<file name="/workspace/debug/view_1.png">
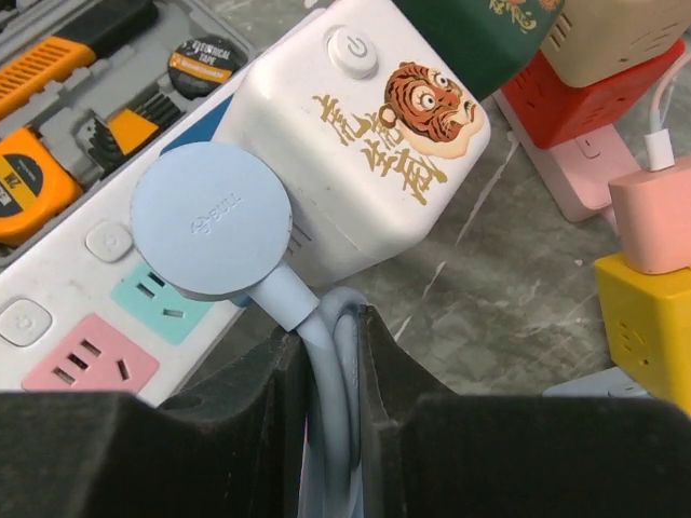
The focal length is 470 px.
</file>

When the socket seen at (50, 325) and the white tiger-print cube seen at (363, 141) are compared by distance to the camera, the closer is the white tiger-print cube.
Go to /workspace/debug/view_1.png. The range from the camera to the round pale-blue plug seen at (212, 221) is 10.8cm.
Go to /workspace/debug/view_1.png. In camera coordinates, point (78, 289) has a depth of 18.1cm.
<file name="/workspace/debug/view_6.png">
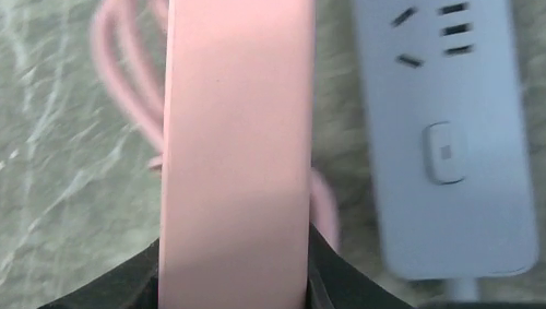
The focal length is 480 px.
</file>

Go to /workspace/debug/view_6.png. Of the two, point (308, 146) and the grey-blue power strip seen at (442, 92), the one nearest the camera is point (308, 146).
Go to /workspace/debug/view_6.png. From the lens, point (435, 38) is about 14.3cm away.
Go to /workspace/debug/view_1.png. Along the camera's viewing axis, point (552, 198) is 29.4cm out.
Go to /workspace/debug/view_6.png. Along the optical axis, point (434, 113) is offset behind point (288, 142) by 5.1cm.
